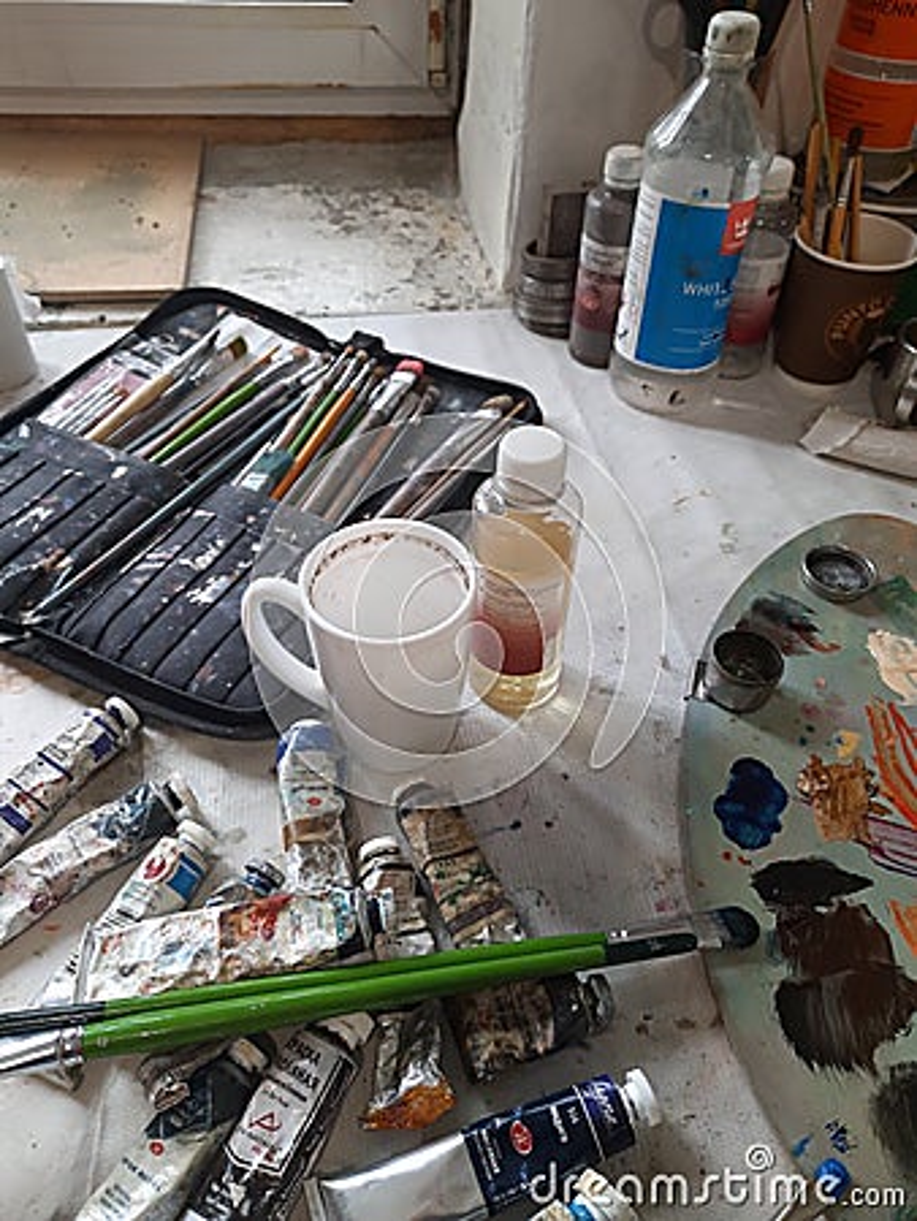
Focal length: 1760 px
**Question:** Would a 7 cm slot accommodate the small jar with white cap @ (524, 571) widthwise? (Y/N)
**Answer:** Y.

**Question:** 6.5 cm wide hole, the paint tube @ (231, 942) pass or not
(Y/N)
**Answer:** Y.

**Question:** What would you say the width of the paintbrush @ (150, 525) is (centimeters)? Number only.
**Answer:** 0.8

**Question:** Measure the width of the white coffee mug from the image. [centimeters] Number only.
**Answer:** 9.6

